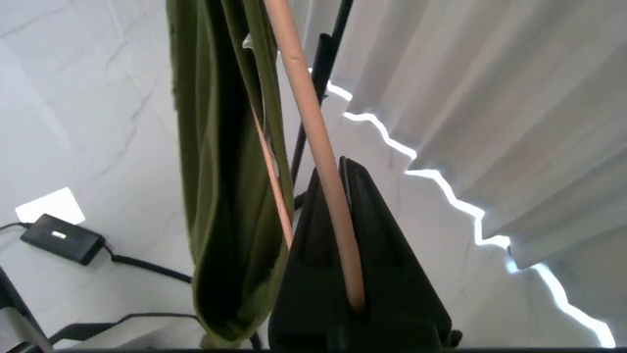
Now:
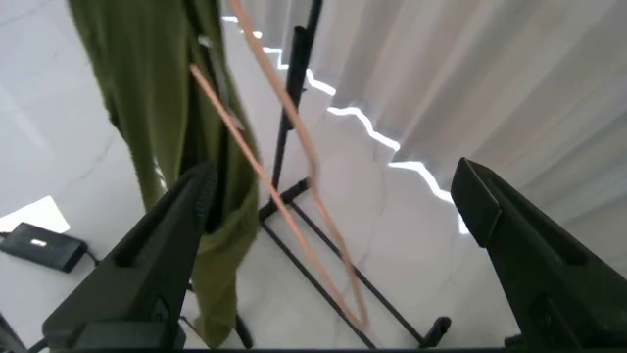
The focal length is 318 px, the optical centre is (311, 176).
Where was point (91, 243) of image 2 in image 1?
[108, 238]
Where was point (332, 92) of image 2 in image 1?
[349, 98]
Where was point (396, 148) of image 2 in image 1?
[413, 156]
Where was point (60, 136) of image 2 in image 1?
[83, 132]
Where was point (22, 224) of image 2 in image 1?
[44, 215]
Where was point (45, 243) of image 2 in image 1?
[65, 235]
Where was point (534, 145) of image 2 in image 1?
[556, 159]
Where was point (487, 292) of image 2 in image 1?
[500, 307]
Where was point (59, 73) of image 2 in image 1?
[85, 70]
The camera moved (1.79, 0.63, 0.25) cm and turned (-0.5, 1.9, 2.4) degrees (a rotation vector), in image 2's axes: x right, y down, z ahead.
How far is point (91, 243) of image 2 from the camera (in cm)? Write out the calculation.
Match in image 1: (108, 238)
Lens distortion: small
Without the rotation = (108, 238) rotated by (0.5, -1.9, -2.4) degrees = (96, 245)
Disparity in x = 96 − 91 = 5 px, too small to triangulate
Estimated depth ≈ 99.4 cm
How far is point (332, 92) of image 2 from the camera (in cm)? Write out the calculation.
Match in image 1: (349, 98)
Lens distortion: small
Without the rotation = (349, 98) rotated by (0.5, -1.9, -2.4) degrees = (335, 94)
Disparity in x = 335 − 332 = 3 px, too small to triangulate
Estimated depth ≈ 154.2 cm
